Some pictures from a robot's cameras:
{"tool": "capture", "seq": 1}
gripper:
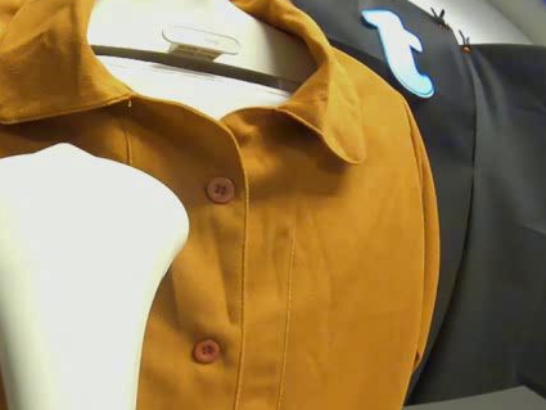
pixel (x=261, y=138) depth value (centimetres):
23.2
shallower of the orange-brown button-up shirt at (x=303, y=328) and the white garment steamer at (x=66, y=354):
white garment steamer
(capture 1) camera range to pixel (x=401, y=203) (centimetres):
29.5
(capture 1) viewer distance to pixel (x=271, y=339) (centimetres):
23.2
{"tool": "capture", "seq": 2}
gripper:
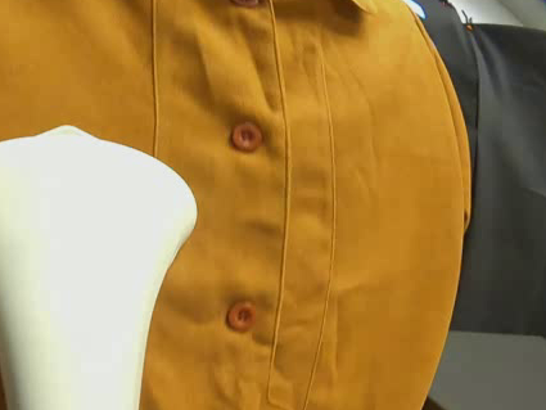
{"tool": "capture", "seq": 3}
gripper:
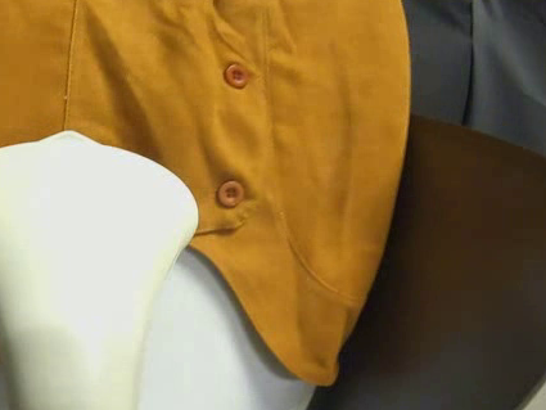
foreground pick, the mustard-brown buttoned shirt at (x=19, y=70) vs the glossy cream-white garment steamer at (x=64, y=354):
glossy cream-white garment steamer
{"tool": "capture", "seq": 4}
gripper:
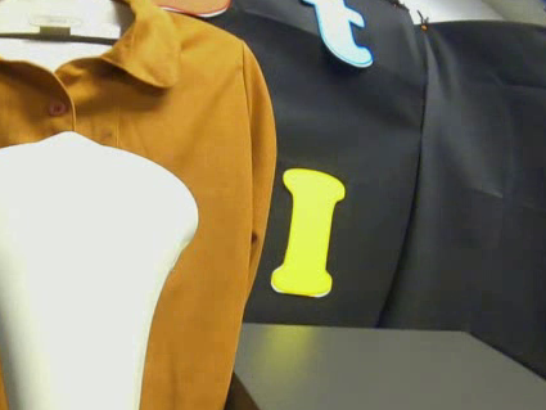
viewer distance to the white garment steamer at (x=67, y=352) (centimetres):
8.9
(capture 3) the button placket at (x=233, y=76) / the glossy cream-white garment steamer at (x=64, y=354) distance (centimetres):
17.8
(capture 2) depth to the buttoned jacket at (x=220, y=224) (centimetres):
18.8
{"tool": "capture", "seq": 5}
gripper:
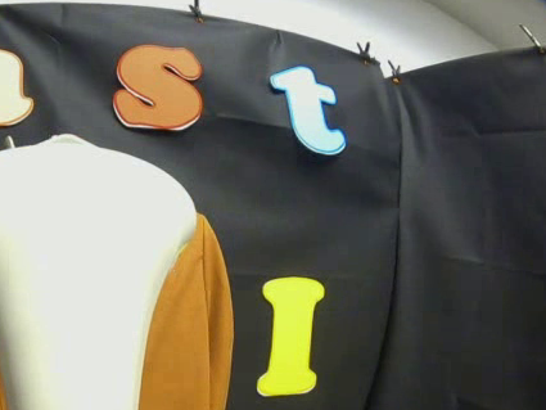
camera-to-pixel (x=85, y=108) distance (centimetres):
78.3
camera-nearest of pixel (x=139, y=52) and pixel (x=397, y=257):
pixel (x=139, y=52)
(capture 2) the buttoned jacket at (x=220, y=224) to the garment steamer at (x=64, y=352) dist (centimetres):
10.8
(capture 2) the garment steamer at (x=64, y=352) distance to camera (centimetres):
8.9
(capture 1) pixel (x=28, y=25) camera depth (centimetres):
17.7
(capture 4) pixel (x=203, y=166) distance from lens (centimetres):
35.8
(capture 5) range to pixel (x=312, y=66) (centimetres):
109.1
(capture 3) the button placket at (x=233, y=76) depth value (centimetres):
21.6
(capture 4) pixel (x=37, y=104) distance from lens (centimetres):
28.9
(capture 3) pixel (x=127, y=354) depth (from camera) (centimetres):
10.1
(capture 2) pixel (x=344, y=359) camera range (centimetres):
22.6
